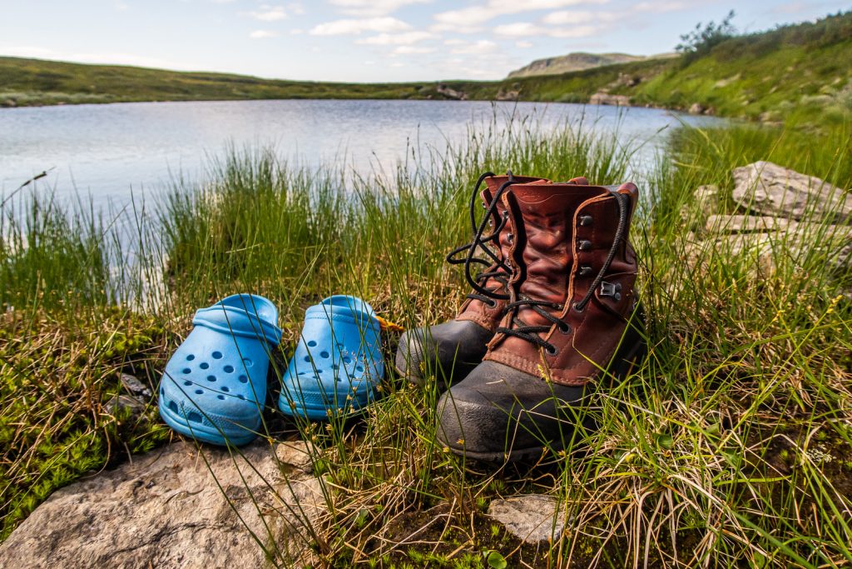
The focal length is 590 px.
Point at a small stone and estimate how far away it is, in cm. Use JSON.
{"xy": [530, 516], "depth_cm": 51.8}
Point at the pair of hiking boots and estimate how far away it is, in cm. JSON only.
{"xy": [533, 318], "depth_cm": 62.4}
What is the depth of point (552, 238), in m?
0.611
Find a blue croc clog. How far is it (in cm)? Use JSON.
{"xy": [220, 371], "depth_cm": 66.6}
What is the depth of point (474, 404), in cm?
54.7
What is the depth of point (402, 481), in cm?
55.8
